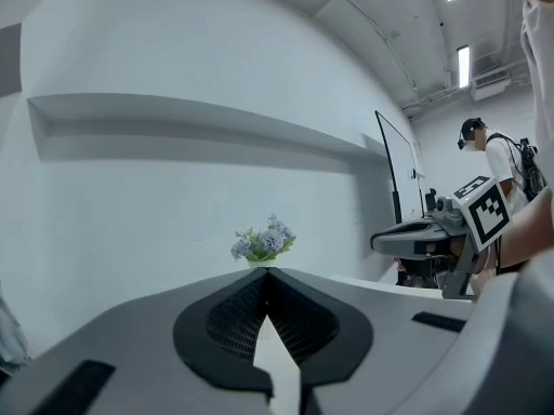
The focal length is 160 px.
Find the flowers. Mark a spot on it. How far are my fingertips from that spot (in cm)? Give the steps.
Where the fingertips would meet: pixel (276, 259), depth: about 11.0 cm
Flowers: pixel (264, 242), depth: about 38.4 cm
Ahead = object depth - fingertip depth = 38.4 - 11.0 = 27.4 cm
Right of the fingertips: about -0.9 cm
Down from the fingertips: about 8.9 cm
Distance = sqrt(ahead^2 + right^2 + down^2) = sqrt(27.4^2 + (-0.9)^2 + 8.9^2) = 28.8 cm
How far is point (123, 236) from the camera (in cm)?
41.4
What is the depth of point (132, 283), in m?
0.391
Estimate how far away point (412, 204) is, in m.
1.134
